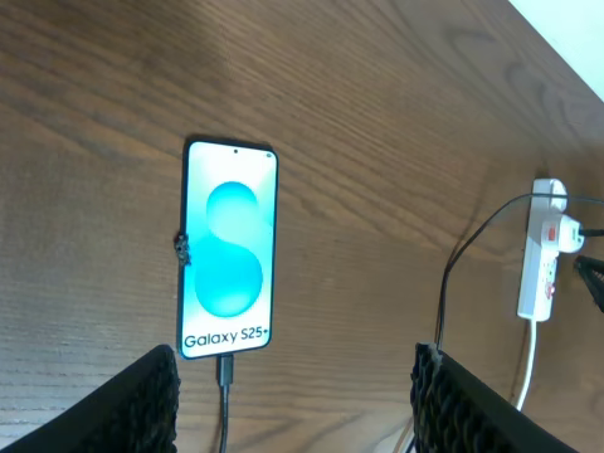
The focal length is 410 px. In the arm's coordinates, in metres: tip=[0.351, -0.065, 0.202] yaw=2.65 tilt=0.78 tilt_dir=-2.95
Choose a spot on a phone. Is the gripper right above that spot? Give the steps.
Phone: at (228, 165)
Where the gripper would land: (102, 278)
Gap right in the picture ≈ 0.082 m
Gap up in the picture ≈ 0.079 m
Picture right, in the arm's axes = (cos(yaw), sin(yaw)) = (cos(2.65), sin(2.65)) = (-0.882, 0.472)
Picture up, in the arm's axes = (-sin(yaw), cos(yaw)) = (-0.472, -0.882)
Move = gap right × picture right + gap up × picture up = 0.082 × (-0.882, 0.472) + 0.079 × (-0.472, -0.882) = (-0.110, -0.031) m
New position = tip + move = (0.351, -0.065) + (-0.110, -0.031) = (0.241, -0.096) m
Distance to move = √((-0.110)² + (-0.031)²) = 0.114 m
Lined up (within 0.02 m)? 0.114 ≥ 0.02, so no
